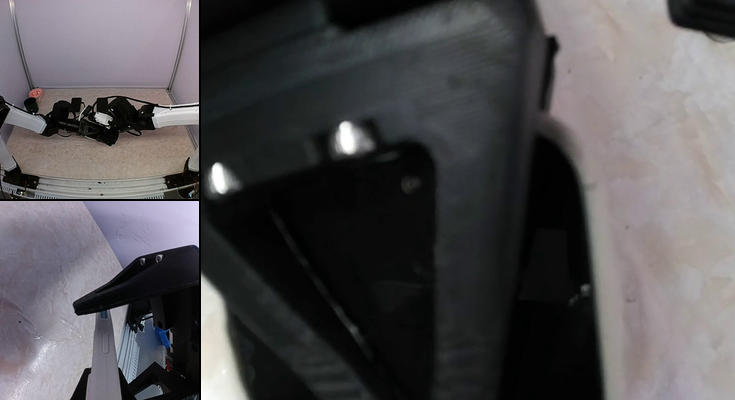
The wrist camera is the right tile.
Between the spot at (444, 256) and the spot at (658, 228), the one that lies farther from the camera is the spot at (658, 228).
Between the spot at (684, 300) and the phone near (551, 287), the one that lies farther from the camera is the spot at (684, 300).
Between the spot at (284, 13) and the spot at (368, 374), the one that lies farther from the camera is the spot at (368, 374).
